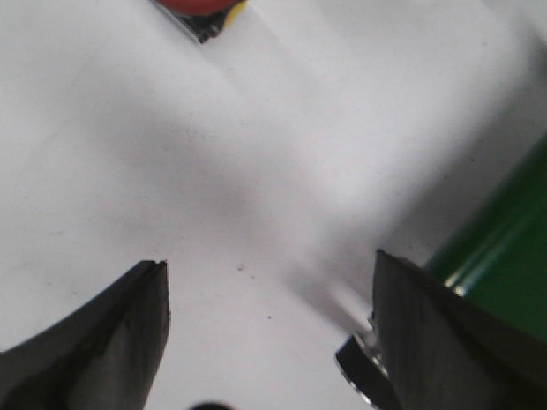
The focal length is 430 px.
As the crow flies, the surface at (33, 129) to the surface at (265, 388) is 6.9 inches.
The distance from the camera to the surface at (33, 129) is 7.5 inches.
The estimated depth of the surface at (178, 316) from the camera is 8.7 inches.
